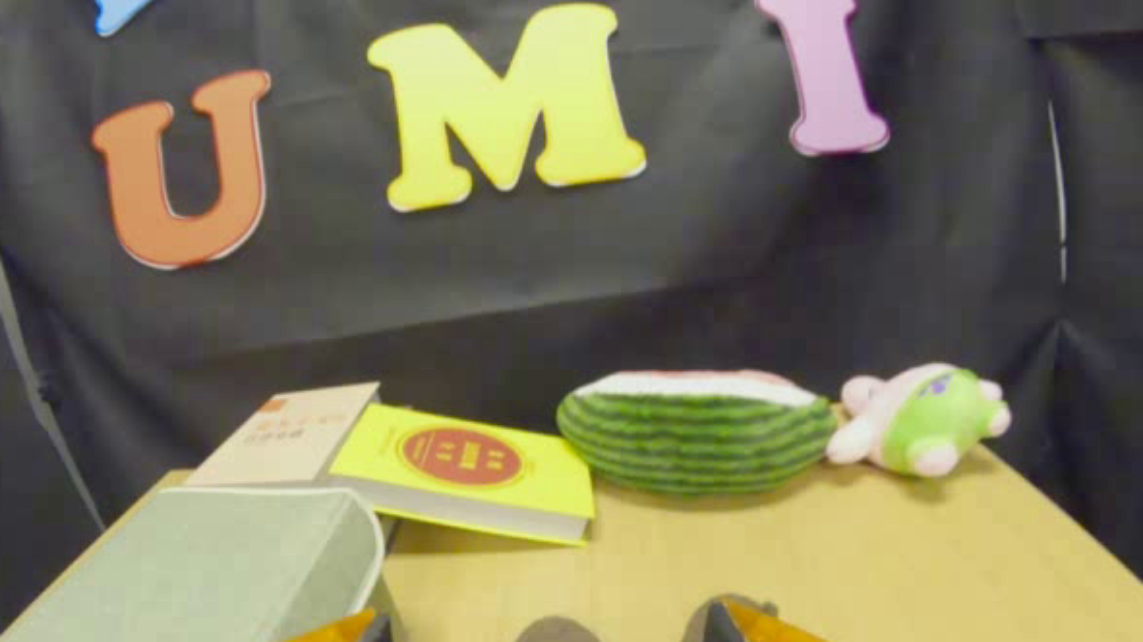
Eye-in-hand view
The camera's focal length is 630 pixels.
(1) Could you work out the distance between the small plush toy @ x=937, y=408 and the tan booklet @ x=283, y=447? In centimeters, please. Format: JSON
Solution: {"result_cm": 68.1}
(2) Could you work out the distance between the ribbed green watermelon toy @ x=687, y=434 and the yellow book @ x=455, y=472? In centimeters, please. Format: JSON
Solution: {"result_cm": 24.0}
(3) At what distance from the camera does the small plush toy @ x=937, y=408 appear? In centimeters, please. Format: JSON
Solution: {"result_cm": 52.7}
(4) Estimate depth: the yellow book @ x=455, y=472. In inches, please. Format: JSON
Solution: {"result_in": 25.2}
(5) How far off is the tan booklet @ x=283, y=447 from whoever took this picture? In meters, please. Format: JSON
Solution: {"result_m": 0.658}
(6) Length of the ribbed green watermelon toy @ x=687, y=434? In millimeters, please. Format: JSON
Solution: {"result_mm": 295}
